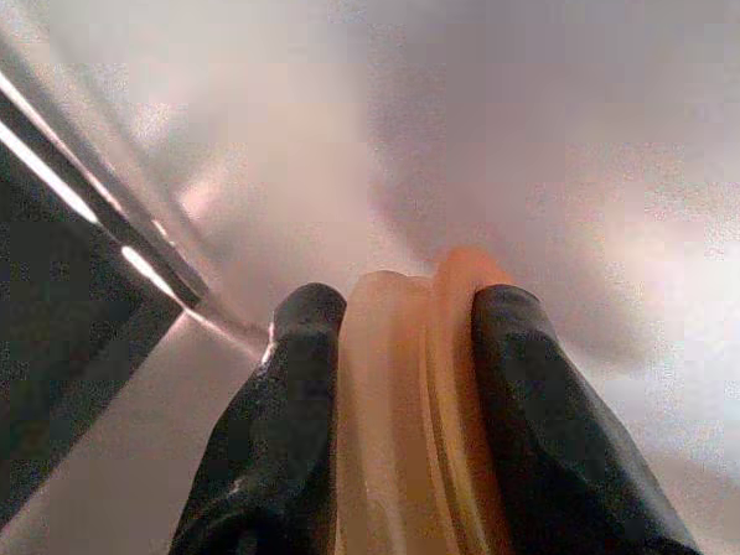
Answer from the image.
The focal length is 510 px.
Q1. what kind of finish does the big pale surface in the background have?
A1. shiny, metallic-looking, with blurry reflections

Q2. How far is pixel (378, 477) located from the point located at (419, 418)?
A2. 10 mm

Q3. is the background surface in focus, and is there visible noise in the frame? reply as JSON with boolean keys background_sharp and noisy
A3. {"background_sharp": false, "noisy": true}

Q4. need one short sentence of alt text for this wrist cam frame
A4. Two black gripper fingers hold a translucent orange object above a shiny metallic surface.

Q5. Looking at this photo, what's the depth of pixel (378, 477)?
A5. 64 mm

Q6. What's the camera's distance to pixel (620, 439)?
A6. 58 mm

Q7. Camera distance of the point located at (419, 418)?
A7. 69 mm

